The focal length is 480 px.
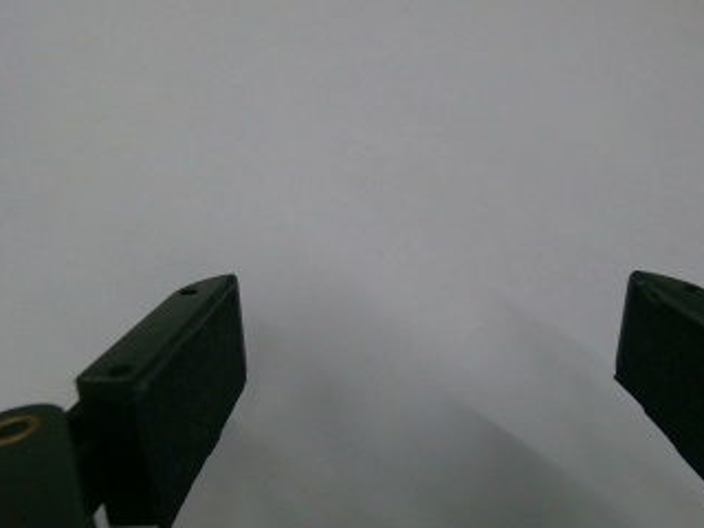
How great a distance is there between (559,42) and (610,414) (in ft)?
0.759

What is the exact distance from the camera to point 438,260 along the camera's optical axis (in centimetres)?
16.7

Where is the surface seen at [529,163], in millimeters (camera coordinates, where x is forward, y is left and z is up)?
(203, -77, 44)

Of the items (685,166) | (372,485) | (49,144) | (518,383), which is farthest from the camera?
(685,166)

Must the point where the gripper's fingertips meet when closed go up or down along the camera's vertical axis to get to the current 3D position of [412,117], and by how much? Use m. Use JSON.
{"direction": "up", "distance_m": 0.071}

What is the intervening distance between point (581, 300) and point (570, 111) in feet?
0.393

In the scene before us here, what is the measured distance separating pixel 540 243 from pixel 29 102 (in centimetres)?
19.1

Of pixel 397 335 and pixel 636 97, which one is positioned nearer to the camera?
pixel 397 335

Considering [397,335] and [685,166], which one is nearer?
[397,335]

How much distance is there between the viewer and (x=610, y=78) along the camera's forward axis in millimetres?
264

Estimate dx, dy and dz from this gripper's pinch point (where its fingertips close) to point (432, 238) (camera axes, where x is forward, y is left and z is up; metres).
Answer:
(0.061, -0.011, 0.016)

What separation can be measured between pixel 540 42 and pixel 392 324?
218mm

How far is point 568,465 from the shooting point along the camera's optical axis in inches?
5.18

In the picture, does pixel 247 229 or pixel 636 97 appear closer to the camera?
pixel 247 229

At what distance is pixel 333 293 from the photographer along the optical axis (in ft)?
0.503

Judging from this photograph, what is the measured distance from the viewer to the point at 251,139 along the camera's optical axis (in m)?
0.188

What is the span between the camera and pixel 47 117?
0.176 metres

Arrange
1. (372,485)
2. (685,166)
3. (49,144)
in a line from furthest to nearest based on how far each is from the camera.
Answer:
(685,166)
(49,144)
(372,485)

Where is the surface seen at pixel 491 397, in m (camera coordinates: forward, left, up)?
(0.141, -0.042, -0.040)

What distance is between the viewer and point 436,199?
0.605ft

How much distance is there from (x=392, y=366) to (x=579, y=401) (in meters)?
0.060

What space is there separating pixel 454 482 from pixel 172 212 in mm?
120

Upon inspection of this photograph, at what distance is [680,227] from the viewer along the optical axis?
0.198m

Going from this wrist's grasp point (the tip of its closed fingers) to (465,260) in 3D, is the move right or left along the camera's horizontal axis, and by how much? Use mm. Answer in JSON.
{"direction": "right", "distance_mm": 23}

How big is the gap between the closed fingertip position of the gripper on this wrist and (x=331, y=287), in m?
0.050

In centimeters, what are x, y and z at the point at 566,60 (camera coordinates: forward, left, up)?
(26.7, -12.5, 11.8)

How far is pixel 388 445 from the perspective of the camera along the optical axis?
5.07 inches
